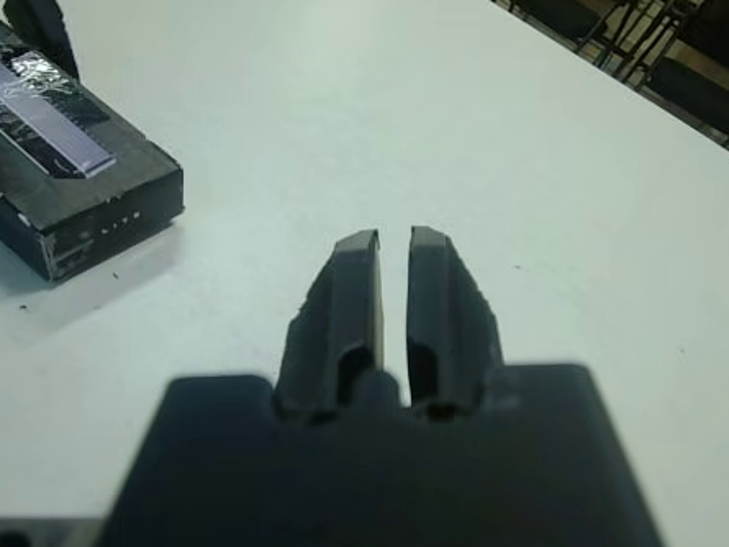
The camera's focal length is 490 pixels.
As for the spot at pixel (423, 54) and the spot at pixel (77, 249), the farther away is the spot at pixel (423, 54).
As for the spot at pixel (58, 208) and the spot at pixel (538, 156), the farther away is the spot at pixel (538, 156).
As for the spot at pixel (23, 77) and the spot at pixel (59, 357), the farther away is the spot at pixel (23, 77).
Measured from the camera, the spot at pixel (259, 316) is 19 cm away.
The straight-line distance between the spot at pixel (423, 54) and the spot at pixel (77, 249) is 32 cm.
